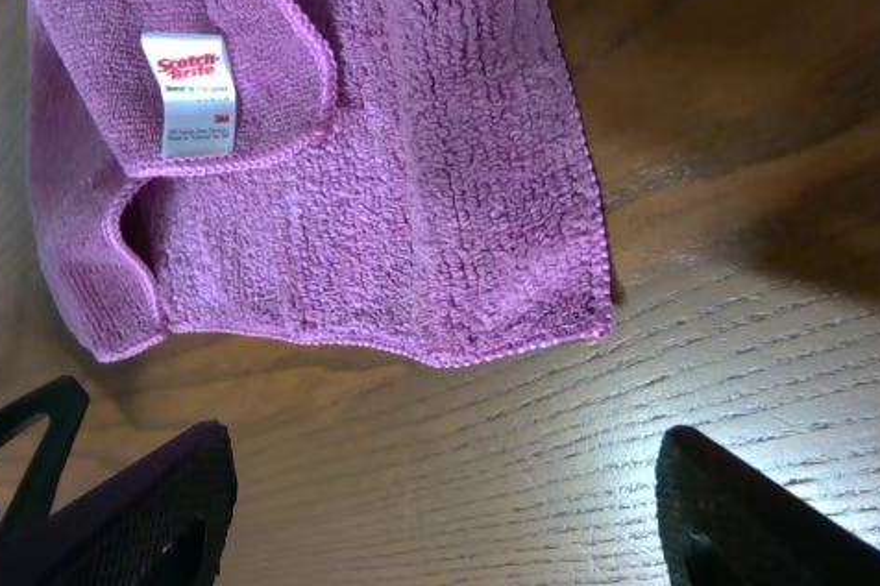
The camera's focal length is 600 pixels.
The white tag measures 0.020 metres across.
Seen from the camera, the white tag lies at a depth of 0.159 metres.
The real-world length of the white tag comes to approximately 0.032 metres.
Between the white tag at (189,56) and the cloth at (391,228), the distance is 0.070 metres.
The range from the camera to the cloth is 0.162 metres.
